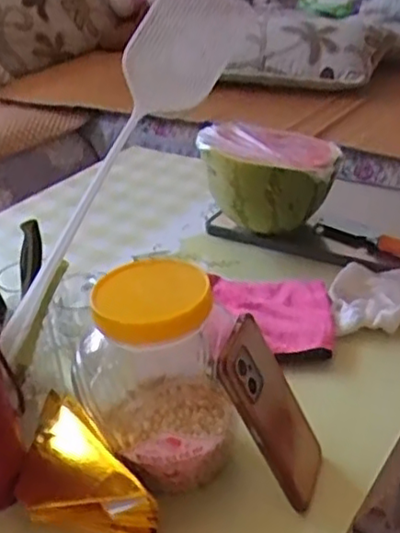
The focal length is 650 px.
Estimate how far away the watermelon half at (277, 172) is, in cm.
92.9
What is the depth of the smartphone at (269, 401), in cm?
54.2
